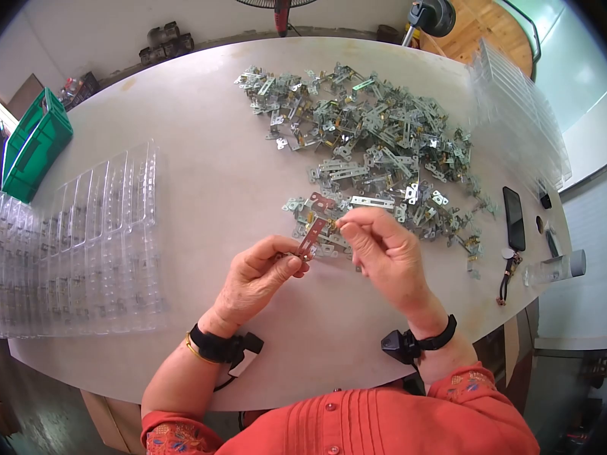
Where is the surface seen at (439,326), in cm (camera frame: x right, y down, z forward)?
(17.5, 12.3, 24.2)

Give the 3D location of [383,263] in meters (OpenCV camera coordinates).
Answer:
(0.085, 0.037, 0.236)

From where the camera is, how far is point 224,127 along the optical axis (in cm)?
43.4

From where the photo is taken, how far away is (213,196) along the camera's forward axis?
1.282ft

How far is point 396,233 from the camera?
23.3 centimetres

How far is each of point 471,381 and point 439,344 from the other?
0.276ft

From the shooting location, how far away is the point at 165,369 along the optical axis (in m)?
0.236

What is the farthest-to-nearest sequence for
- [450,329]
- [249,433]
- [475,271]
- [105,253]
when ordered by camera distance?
[475,271] → [105,253] → [450,329] → [249,433]

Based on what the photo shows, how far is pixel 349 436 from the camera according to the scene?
17.3 centimetres

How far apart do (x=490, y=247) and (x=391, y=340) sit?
1.147 feet

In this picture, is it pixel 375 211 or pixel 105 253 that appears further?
pixel 105 253

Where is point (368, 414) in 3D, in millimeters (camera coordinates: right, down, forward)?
(75, 208, 193)

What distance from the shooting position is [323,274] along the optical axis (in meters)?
0.360

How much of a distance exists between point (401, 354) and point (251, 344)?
0.710 feet

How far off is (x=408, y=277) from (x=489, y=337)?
951mm

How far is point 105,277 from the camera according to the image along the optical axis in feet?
0.981

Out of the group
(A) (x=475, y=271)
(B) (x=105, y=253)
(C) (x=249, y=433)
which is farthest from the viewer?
(A) (x=475, y=271)

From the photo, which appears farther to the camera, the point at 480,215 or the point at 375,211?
the point at 480,215

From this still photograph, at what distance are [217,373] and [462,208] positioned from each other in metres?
0.550

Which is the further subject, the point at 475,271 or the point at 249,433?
the point at 475,271

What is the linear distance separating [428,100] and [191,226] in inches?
24.72

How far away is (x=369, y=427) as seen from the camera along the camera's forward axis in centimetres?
17.6

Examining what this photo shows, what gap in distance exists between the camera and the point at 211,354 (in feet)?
0.852
